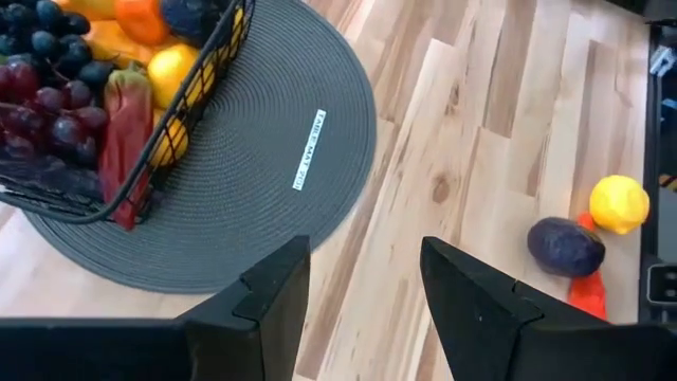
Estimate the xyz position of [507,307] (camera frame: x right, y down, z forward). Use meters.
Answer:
(0.031, 0.021, 0.063)

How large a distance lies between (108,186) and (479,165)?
366mm

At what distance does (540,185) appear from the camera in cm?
39.7

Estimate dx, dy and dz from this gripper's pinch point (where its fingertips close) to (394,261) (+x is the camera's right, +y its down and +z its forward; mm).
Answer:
(43, 49, 235)

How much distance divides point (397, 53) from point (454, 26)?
0.321ft

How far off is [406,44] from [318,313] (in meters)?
0.334

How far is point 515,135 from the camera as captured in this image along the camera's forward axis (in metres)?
0.413

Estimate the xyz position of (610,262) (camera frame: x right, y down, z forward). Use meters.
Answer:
(0.304, 0.077, 0.381)

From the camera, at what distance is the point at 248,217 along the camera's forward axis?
0.333 m

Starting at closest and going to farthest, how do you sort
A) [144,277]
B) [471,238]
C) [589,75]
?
1. [144,277]
2. [471,238]
3. [589,75]

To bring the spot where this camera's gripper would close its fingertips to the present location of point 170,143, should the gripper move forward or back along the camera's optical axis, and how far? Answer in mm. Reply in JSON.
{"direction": "forward", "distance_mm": 178}

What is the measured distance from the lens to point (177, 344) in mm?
35

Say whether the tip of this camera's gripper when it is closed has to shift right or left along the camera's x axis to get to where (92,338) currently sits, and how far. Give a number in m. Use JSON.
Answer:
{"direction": "left", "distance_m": 0.035}

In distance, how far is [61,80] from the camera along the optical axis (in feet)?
0.859

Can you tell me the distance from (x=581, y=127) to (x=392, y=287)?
0.325m

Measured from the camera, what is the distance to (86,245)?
303mm

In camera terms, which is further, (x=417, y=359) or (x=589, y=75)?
(x=589, y=75)

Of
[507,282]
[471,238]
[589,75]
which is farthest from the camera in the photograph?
[589,75]

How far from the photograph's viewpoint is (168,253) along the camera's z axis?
12.27 inches

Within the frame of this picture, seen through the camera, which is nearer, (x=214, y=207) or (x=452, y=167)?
(x=214, y=207)

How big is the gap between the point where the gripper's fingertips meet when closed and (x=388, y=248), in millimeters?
244

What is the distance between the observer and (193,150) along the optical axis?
1.131 feet

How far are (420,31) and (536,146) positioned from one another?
20.5 centimetres

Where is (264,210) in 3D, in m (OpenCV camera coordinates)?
(-0.075, 0.016, 0.338)

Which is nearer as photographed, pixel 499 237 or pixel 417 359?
pixel 417 359

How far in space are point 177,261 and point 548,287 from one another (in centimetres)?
37.6

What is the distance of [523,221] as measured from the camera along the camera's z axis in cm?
38.0
